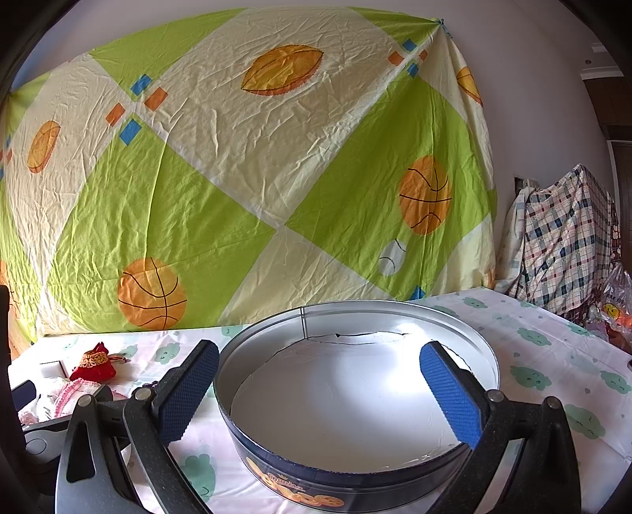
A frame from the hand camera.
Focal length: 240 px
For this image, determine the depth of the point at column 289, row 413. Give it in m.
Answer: ~0.215 m
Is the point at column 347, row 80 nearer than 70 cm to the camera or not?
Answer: yes
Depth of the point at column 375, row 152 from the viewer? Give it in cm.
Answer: ~40.5 cm
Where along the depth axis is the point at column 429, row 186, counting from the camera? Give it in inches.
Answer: ~17.3 in
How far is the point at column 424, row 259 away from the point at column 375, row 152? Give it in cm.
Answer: ~24.1 cm
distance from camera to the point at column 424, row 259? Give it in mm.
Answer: ~478 mm
